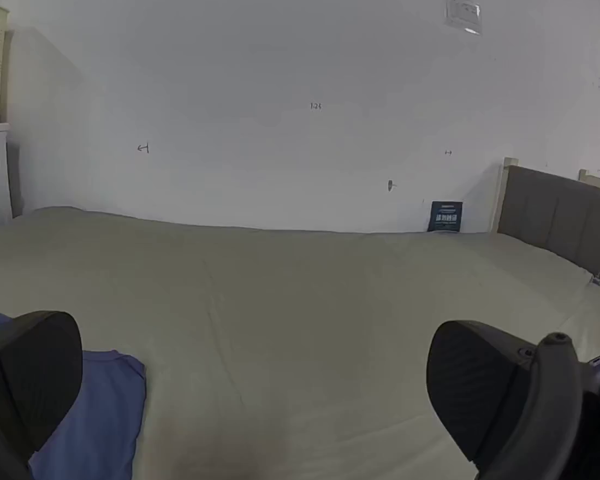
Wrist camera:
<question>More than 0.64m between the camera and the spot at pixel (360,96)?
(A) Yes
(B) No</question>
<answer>A</answer>
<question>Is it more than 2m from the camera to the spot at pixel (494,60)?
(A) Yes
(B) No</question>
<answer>B</answer>
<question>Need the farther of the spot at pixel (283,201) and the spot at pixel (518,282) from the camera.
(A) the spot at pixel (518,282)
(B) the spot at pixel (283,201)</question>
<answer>B</answer>
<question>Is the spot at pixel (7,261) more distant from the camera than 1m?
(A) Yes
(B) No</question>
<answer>B</answer>
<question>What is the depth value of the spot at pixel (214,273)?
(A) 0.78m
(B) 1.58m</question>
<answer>A</answer>
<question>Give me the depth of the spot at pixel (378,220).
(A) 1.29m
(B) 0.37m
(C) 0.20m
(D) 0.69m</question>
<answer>A</answer>
